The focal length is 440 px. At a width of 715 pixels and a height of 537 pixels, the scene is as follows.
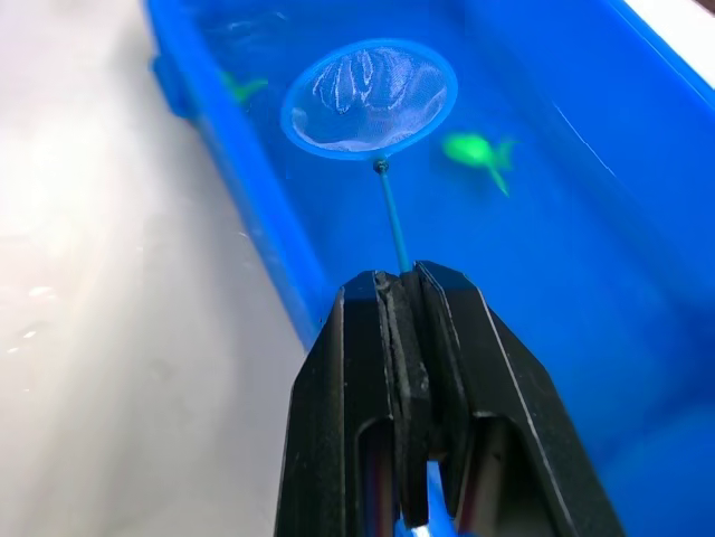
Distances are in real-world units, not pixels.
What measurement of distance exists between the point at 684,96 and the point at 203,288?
0.726ft

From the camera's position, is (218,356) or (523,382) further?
(218,356)

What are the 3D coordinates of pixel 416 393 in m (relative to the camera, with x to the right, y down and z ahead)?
(0.008, 0.018, 0.061)

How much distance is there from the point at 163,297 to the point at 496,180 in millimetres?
162

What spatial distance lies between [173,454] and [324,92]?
156mm

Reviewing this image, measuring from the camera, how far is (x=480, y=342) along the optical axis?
2.52 inches

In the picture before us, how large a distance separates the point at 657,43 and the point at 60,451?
291 millimetres

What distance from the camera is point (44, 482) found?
157 millimetres

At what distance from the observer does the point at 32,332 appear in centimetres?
18.2

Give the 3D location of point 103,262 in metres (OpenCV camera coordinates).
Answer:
(-0.117, -0.001, 0.199)

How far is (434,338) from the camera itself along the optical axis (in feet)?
0.225

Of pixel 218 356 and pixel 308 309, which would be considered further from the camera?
pixel 218 356

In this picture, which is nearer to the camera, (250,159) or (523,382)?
(523,382)

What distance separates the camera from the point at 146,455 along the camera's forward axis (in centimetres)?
16.5

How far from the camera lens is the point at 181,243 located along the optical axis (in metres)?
0.206

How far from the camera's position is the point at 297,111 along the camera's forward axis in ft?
0.595

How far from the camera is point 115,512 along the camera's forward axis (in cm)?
15.5

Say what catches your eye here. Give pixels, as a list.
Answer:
- net (369,95)
